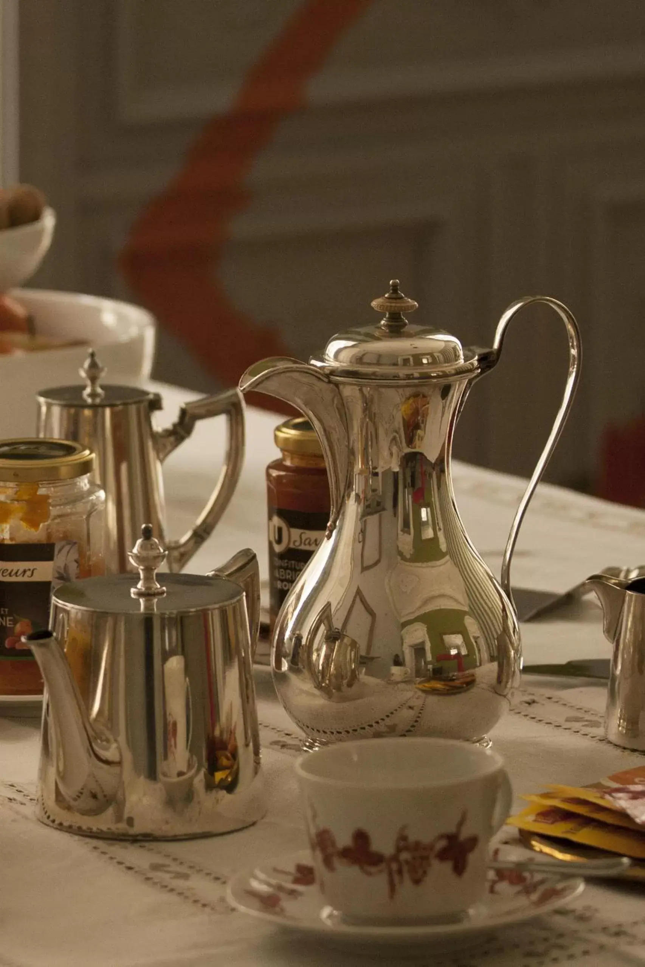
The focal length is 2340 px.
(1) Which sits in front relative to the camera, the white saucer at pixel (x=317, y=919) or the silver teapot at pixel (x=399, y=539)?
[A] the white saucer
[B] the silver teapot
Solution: A
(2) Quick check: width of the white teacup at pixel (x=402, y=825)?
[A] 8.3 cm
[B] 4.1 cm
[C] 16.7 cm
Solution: A
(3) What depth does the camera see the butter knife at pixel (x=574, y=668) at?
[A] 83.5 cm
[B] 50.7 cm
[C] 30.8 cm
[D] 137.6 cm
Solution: D
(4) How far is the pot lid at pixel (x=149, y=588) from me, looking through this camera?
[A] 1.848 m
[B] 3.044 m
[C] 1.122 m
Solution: C
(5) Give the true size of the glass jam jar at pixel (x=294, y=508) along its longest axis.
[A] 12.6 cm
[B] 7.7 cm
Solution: A
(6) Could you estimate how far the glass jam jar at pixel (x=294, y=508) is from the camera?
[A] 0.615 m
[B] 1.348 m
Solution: B
